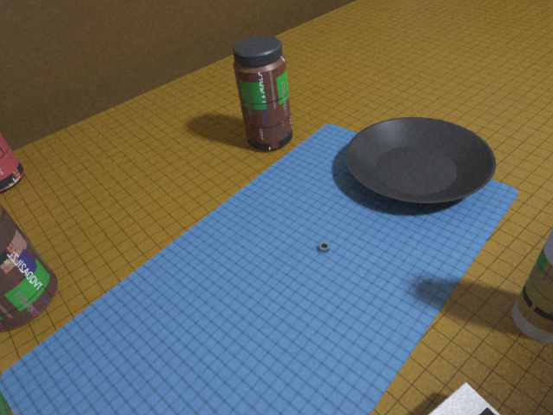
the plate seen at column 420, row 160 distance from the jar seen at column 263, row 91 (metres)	0.205
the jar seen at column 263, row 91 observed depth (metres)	0.488
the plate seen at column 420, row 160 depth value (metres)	0.496
